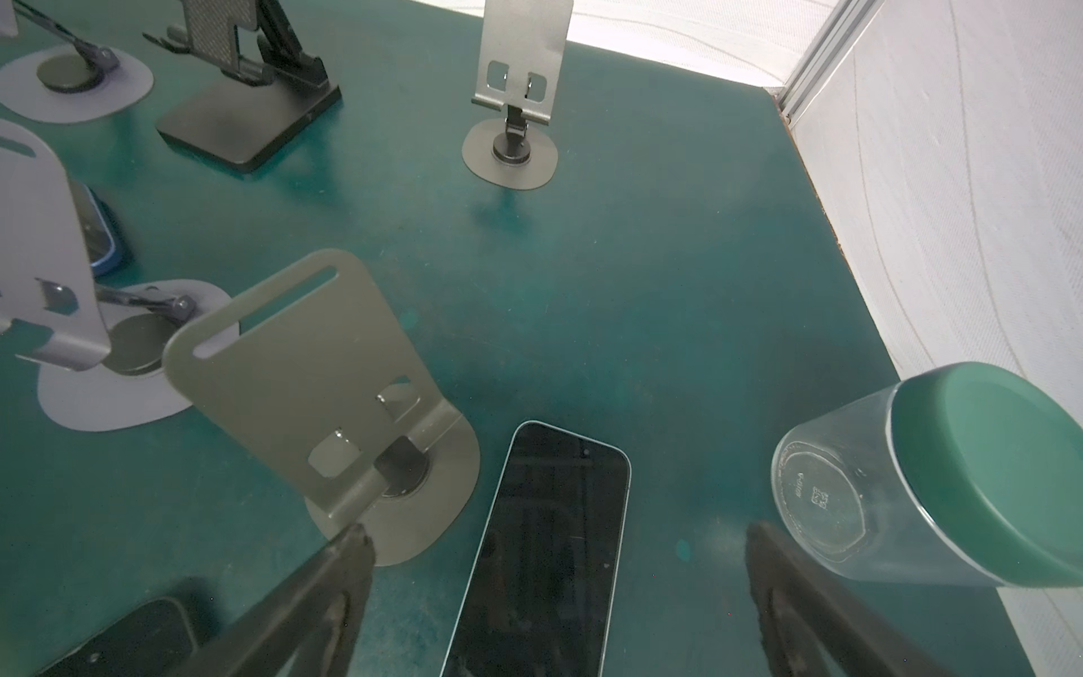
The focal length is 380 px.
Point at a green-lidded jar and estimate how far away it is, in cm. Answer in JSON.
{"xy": [927, 485], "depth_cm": 15.4}
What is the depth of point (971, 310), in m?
0.324
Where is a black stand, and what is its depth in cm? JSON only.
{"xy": [238, 121], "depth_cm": 28.6}
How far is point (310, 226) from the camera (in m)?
0.265
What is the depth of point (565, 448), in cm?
22.6
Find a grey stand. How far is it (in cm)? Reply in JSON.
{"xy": [321, 388], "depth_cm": 13.0}
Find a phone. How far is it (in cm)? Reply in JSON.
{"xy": [532, 626], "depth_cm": 18.2}
